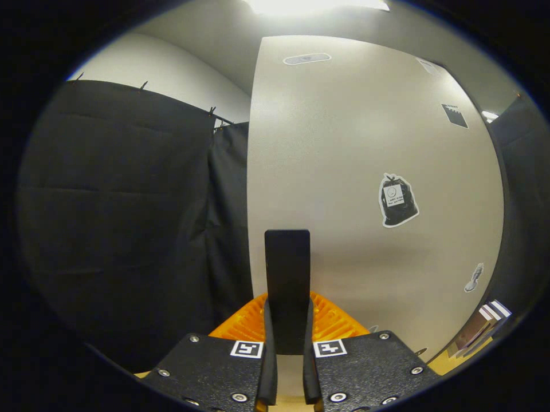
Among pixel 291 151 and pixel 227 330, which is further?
pixel 291 151

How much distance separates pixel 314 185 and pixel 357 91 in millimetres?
148

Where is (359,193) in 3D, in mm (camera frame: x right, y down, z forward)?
(84, -14, 168)

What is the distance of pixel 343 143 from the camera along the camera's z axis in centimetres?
17.3

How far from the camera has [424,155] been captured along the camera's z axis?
14.2 cm

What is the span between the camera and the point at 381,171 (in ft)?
0.527

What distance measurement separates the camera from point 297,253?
131mm

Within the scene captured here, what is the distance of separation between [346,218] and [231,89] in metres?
2.620

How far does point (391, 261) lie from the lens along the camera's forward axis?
0.153 meters

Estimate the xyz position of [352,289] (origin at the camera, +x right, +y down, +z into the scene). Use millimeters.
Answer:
(81, 101, 163)

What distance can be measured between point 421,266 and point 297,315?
143 mm

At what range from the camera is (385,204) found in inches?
6.25

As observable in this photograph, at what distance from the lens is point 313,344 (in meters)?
0.064

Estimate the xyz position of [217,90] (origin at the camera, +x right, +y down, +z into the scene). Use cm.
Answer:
(-71.2, -156.7, 171.2)

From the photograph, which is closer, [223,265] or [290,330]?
[290,330]

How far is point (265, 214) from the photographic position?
19.6 cm

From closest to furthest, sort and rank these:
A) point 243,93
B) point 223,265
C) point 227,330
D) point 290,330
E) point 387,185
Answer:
point 227,330 < point 290,330 < point 387,185 < point 223,265 < point 243,93

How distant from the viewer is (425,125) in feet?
0.455

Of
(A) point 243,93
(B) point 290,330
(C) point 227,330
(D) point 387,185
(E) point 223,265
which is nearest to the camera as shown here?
(C) point 227,330

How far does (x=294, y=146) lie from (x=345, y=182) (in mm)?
71

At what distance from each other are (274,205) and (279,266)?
3.24 inches

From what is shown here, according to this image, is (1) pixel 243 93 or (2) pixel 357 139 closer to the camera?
(2) pixel 357 139

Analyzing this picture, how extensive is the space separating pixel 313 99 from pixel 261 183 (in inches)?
5.30
